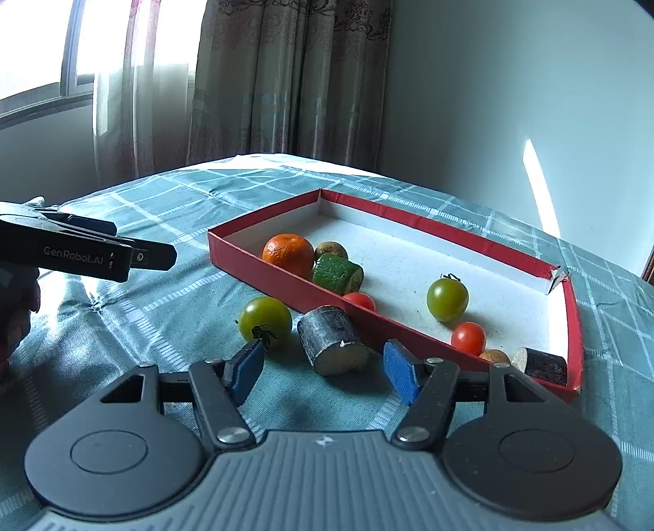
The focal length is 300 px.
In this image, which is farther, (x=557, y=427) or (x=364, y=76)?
(x=364, y=76)

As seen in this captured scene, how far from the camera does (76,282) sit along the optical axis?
216 mm

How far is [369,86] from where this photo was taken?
117.3 cm

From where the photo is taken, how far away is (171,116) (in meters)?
0.800

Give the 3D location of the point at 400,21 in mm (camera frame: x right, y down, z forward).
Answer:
(343, -1114, 990)

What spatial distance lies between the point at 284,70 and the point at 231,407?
1.059m

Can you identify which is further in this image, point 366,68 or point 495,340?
point 366,68

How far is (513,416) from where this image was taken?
5.5cm

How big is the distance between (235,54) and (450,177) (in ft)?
3.032

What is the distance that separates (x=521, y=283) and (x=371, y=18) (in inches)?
52.60

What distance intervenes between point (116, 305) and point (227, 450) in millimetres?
214

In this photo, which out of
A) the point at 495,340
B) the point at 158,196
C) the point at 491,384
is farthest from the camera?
the point at 158,196

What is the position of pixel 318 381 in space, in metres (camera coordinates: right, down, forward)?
(-0.003, 0.066, 0.175)

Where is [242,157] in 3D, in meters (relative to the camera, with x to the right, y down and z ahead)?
(-0.200, -0.284, 0.702)

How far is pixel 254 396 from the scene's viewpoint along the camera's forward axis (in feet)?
0.529

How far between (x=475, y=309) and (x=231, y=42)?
1055mm

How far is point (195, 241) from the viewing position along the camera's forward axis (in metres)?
0.314

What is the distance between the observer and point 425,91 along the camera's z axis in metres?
1.055

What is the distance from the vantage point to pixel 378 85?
1173mm

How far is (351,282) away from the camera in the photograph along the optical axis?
9.09 inches

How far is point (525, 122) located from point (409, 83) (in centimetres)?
53.1

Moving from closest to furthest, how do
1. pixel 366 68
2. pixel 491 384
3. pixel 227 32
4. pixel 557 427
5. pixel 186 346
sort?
pixel 557 427, pixel 491 384, pixel 186 346, pixel 227 32, pixel 366 68

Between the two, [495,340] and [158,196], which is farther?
[158,196]
